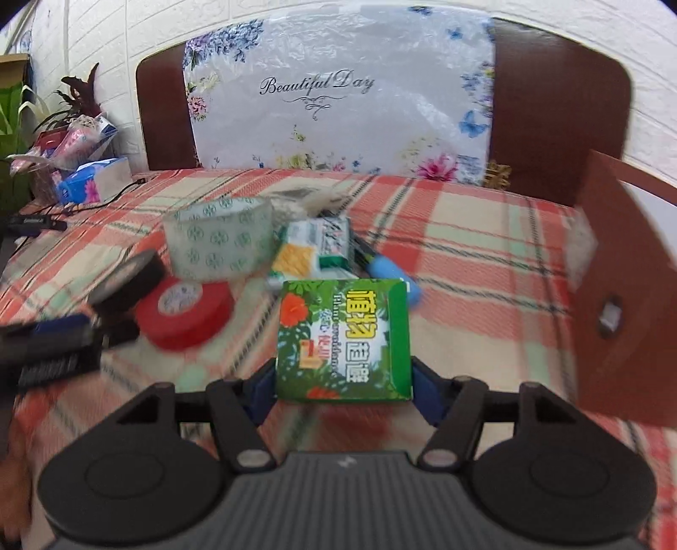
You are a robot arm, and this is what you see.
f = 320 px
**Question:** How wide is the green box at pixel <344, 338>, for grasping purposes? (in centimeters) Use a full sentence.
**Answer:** From the image, the width of the green box at pixel <344, 338> is estimated at 5.3 centimeters.

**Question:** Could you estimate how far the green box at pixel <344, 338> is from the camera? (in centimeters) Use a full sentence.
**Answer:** From where the picture was taken, the green box at pixel <344, 338> is about 12.3 centimeters away.

